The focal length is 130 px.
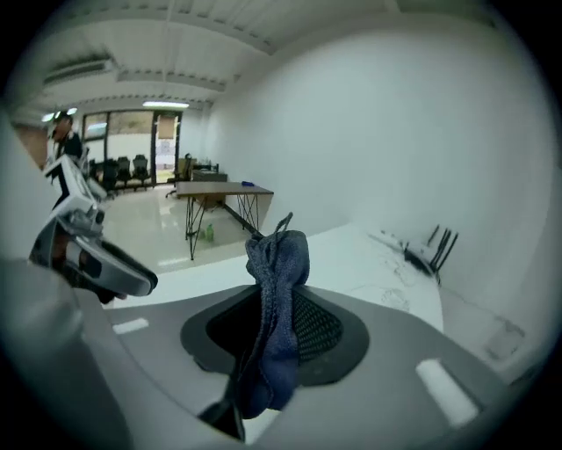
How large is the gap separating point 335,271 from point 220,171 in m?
2.716

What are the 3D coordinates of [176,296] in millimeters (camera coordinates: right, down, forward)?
(-205, 149, 203)

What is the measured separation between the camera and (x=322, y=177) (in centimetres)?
100.9

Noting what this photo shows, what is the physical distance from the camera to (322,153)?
966mm

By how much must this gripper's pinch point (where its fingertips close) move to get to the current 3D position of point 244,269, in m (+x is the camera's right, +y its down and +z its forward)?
(-0.085, 0.071, 0.221)

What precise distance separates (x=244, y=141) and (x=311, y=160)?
119.8cm

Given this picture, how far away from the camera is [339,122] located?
808 millimetres

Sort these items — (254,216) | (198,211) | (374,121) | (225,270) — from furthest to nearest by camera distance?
(198,211) → (254,216) → (374,121) → (225,270)

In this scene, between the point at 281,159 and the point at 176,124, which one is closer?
the point at 281,159

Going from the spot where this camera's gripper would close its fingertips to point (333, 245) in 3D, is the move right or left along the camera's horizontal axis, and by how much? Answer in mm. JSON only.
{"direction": "right", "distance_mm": 228}

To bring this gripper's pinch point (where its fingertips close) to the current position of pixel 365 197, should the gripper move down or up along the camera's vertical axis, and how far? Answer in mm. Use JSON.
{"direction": "up", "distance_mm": 217}

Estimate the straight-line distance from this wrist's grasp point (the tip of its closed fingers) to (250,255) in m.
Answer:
0.031

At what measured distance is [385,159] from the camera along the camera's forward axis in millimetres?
659

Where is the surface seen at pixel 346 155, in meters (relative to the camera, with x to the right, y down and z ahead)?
(0.475, -0.477, 0.837)

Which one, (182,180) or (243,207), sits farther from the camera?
(182,180)

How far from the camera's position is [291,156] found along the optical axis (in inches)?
46.68

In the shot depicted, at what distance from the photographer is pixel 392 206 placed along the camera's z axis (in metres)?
0.678

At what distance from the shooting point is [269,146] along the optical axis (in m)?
1.381

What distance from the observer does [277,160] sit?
52.29 inches

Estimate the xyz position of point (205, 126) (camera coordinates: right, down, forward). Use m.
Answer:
(-2.176, -2.765, 3.050)

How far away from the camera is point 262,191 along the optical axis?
4.652 feet

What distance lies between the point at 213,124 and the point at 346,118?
123.63 inches

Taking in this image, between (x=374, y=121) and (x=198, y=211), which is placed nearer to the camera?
(x=374, y=121)

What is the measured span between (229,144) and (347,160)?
2.032 m

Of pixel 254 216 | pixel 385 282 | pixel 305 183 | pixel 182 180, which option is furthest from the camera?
pixel 182 180

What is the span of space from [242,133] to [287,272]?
2.174 meters

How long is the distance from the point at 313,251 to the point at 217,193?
1011 millimetres
